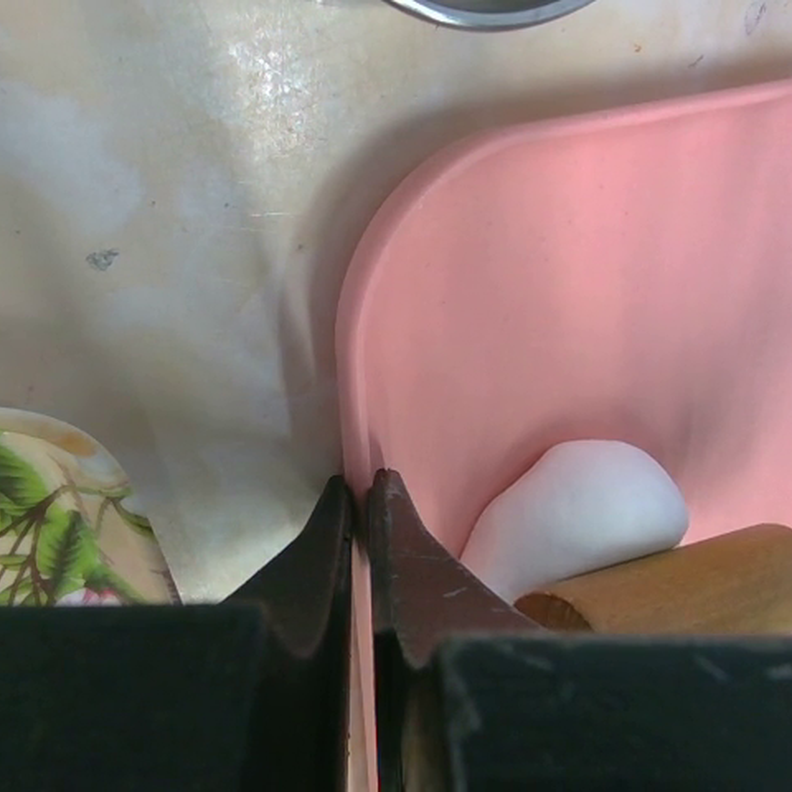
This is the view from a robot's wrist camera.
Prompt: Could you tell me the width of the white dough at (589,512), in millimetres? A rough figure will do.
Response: 29

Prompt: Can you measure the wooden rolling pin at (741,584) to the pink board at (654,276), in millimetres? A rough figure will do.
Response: 77

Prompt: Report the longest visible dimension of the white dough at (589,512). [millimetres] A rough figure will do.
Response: 53

